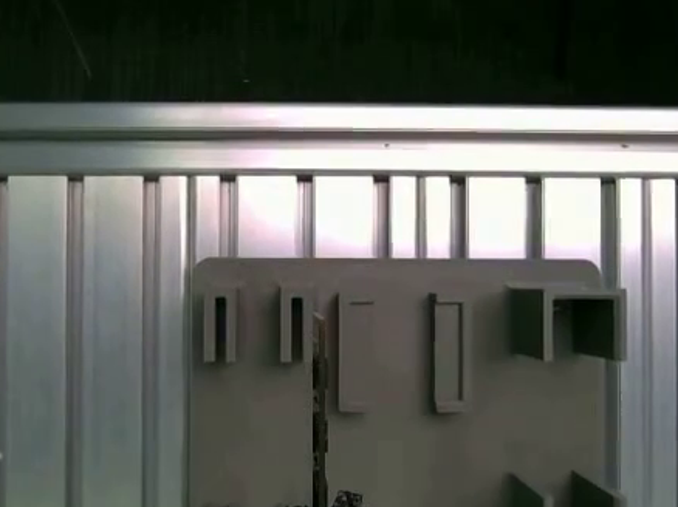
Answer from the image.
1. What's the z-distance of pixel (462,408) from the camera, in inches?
roughly 11.8 inches
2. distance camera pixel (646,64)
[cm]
roughly 116.1 centimetres
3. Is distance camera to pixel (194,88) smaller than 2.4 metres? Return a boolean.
true
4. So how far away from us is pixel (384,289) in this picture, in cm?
roughly 31.1 centimetres
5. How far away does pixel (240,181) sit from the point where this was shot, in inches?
roughly 12.3 inches
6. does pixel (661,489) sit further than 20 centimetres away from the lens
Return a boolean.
true
